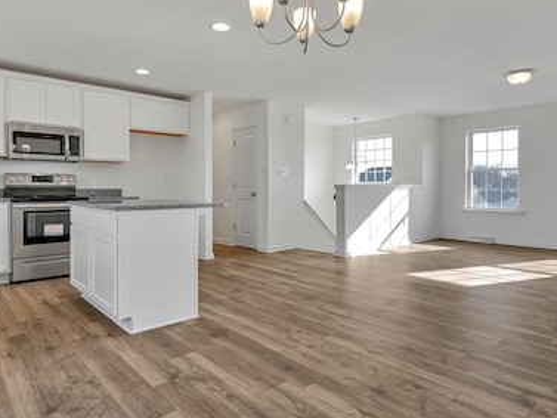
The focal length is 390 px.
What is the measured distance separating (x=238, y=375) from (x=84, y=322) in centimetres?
155

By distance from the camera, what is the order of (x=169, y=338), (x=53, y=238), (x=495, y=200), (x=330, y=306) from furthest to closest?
(x=495, y=200), (x=53, y=238), (x=330, y=306), (x=169, y=338)

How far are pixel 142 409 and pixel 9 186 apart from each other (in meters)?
3.87

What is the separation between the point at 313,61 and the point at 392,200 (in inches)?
133

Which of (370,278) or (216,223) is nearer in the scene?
(370,278)

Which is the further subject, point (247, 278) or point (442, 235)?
point (442, 235)

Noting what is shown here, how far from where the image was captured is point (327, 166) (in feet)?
31.0

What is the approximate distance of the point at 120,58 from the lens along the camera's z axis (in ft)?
13.5

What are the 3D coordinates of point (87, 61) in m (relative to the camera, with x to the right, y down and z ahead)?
(-2.10, -1.63, 4.19)

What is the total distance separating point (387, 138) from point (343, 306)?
5.74 m

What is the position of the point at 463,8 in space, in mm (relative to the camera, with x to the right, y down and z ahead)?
(1425, -1555, 2950)

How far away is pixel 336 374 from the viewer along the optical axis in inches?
88.8

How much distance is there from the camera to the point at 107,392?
204 centimetres

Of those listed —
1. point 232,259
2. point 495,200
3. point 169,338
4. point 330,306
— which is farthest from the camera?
point 495,200

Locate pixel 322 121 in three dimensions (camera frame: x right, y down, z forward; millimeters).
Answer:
(995, -1974, 8663)

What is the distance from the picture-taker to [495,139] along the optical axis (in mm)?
7286

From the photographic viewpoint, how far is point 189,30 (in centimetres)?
335

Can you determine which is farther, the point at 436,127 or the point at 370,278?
the point at 436,127

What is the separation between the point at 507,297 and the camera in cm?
379

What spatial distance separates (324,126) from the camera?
30.7ft

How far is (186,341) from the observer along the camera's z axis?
2.70 metres

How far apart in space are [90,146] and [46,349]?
3.04 meters

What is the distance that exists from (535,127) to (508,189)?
1164mm
